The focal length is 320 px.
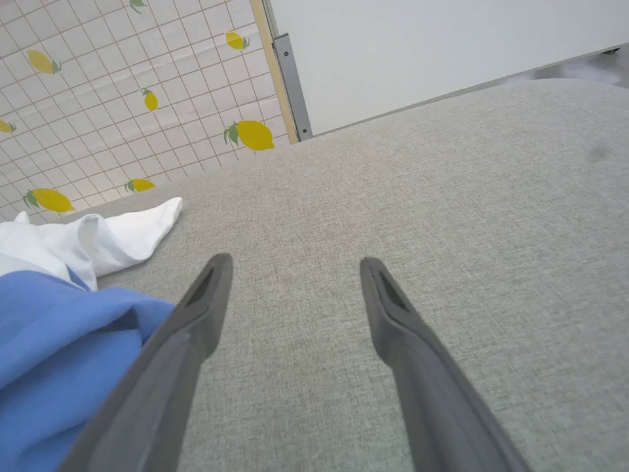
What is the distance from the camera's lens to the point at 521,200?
7.81 inches

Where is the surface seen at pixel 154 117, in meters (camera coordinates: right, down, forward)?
(-0.381, -0.286, 0.737)

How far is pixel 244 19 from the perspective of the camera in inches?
25.90

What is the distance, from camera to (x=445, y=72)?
3.254 ft

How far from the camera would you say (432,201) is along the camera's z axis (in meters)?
0.211

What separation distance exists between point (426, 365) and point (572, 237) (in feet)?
0.491

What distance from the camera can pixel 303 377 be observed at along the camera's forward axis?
0.448ft

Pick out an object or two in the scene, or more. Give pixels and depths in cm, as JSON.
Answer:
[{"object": "lemon-patterned tiled wall", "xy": [61, 111], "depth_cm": 68.7}]

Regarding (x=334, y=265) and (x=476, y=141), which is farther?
(x=476, y=141)

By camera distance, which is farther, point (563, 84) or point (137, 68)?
point (137, 68)

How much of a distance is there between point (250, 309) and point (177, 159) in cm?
75.6

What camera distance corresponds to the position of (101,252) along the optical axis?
20.8 centimetres

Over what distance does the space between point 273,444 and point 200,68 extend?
2.529 feet

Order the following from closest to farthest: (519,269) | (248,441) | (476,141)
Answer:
(248,441)
(519,269)
(476,141)

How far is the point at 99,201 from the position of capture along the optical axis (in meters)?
0.837

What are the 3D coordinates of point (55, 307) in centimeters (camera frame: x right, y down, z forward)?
(-10.7, 3.0, 12.3)

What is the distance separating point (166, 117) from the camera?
74.2 cm
